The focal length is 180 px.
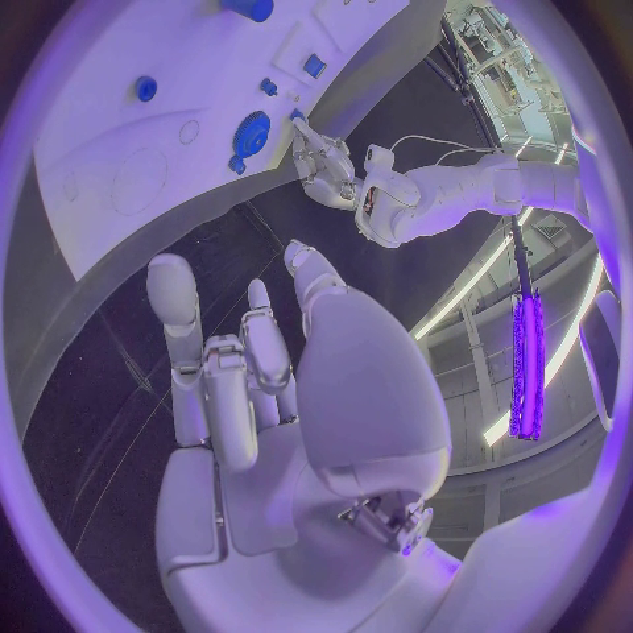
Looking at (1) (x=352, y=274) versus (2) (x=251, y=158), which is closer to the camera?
(2) (x=251, y=158)

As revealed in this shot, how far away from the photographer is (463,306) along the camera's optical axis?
79.27 inches

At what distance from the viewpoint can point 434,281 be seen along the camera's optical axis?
1039 mm

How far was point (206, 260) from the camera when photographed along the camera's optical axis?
0.718 meters

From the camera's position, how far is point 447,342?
2096 mm

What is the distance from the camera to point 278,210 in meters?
0.966

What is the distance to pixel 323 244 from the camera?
103.1 cm

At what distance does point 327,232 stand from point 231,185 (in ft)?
2.640

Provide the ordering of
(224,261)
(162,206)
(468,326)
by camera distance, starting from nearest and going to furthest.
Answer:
(162,206) < (224,261) < (468,326)

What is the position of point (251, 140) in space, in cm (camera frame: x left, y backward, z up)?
(7.8, -18.1, 18.4)

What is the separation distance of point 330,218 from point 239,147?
33.95 inches

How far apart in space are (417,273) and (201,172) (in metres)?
1.209

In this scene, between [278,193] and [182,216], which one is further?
[278,193]

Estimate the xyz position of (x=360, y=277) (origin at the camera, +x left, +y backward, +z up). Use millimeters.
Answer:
(-317, -1087, 196)

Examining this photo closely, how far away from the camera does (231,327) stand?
75.0 cm

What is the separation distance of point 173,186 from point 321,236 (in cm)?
93.2

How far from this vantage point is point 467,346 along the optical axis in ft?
6.660

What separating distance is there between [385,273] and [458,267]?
58.7 centimetres

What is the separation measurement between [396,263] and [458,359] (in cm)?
209.9

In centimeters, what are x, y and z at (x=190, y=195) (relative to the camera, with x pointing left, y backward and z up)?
(16.4, -18.8, 13.2)

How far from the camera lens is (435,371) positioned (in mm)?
2143

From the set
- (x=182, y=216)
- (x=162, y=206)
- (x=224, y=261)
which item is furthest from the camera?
(x=224, y=261)

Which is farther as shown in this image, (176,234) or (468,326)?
(468,326)
